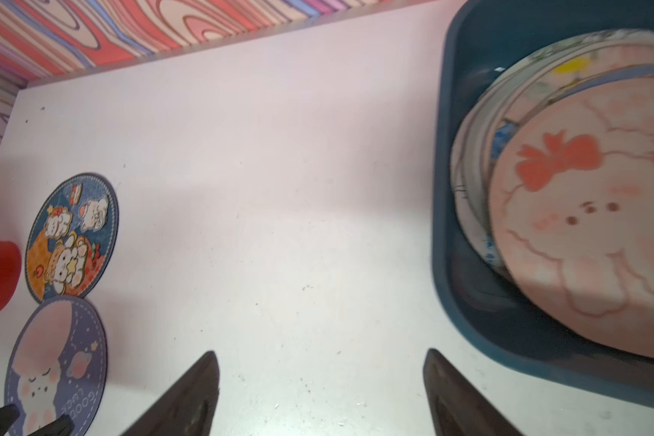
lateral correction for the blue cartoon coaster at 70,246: left
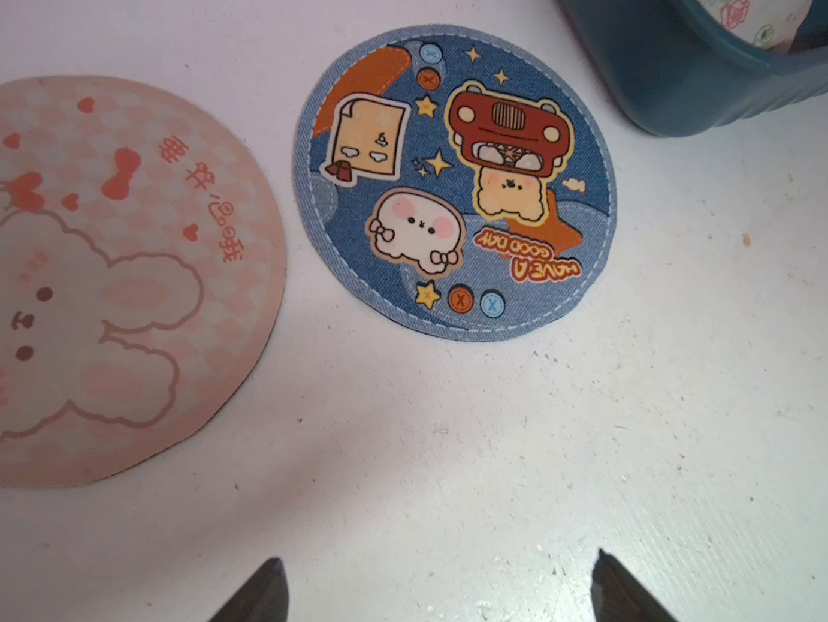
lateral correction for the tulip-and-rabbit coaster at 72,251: left
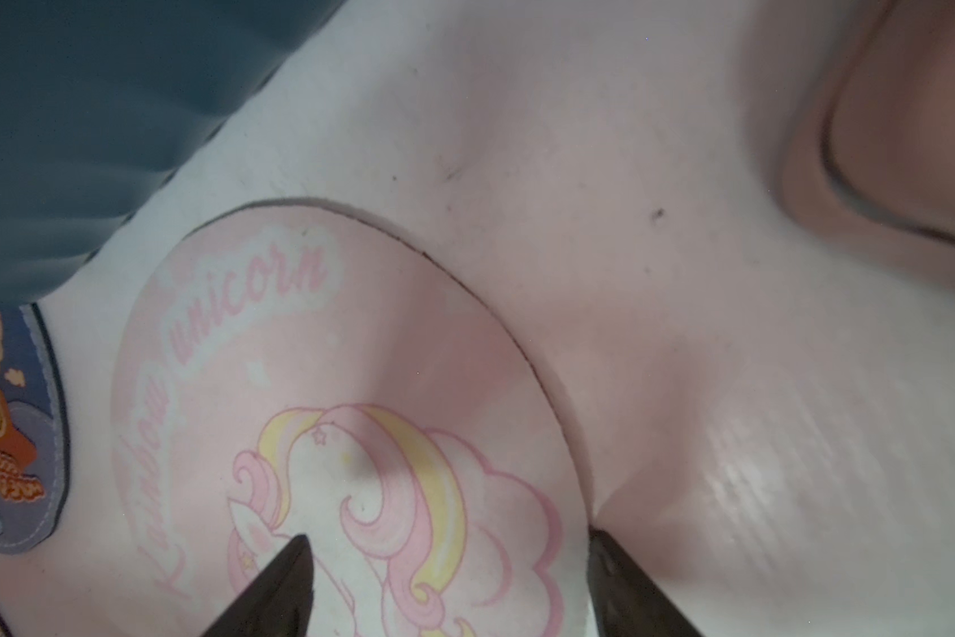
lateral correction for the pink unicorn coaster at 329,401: left
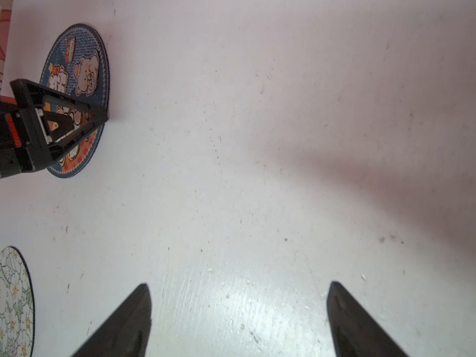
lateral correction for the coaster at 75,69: left
